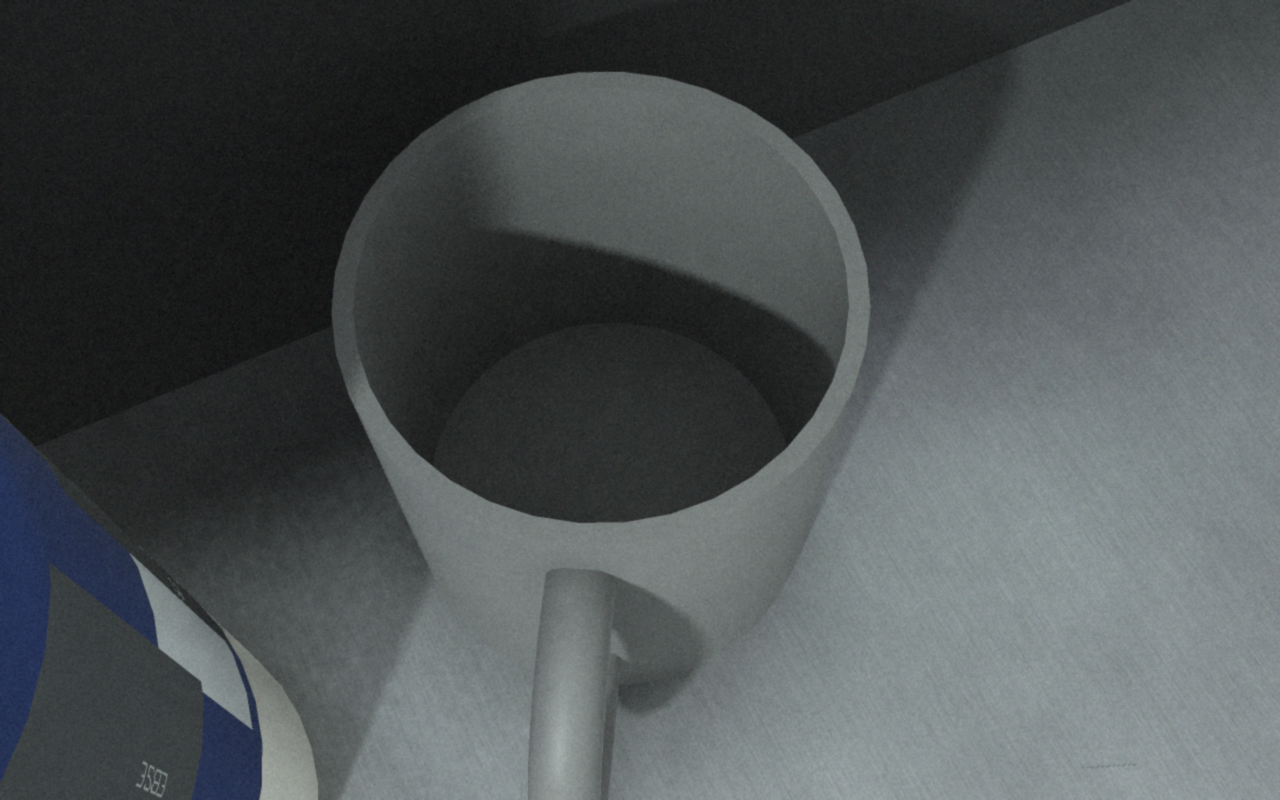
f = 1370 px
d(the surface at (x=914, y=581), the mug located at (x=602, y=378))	2.8 inches
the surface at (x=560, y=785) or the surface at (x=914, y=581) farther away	The surface at (x=914, y=581)
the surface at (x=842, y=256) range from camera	7.8 inches
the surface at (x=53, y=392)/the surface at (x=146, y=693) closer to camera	The surface at (x=146, y=693)
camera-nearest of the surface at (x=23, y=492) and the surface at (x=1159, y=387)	The surface at (x=23, y=492)
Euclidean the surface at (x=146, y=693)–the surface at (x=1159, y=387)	8.0 inches
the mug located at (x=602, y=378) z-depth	10.8 inches
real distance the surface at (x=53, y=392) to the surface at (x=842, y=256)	6.1 inches
